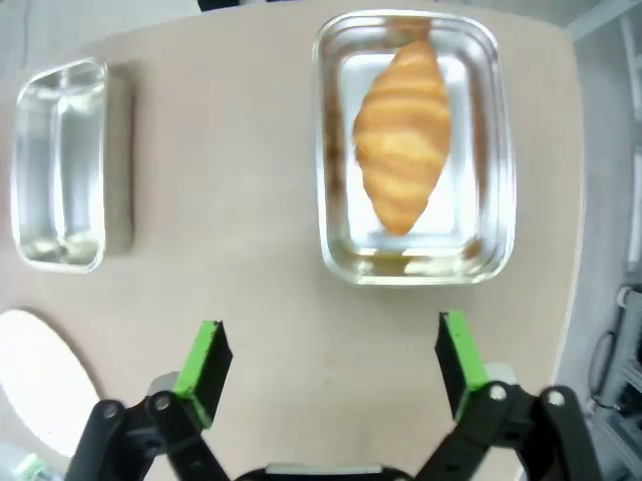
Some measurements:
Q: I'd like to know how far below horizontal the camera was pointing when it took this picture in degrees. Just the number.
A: 79
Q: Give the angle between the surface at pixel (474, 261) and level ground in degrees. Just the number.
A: 85
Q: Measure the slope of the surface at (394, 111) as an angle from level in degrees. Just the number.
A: 10
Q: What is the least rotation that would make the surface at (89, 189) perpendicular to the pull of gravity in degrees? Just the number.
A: 1
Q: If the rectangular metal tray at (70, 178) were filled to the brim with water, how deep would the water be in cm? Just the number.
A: 5.2
